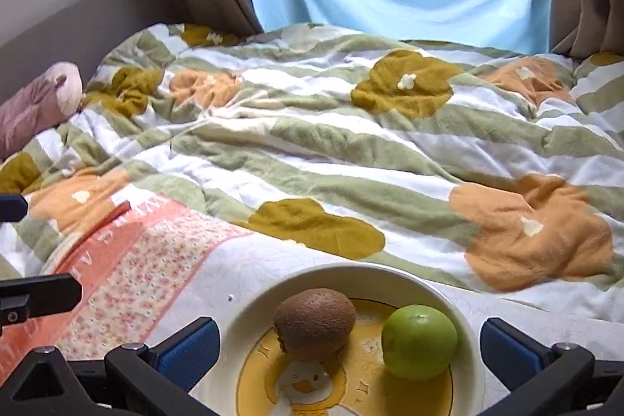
To drag the kiwi across to the pink plush toy, does it go up or down in the image?
up
Left or right: which way does the pink plush toy travel to reach the kiwi in this shot?
right
In the photo, does the pink plush toy lie right or left of the green apple?
left
Which direction in the image, down or up, should the pink plush toy be moved toward the green apple?
down
From the camera's point of view, does the green apple need to move closer or farther to get to the pink plush toy?
farther
Which way, closer to the camera or farther from it, must the pink plush toy be carried to arrive at the kiwi?
closer
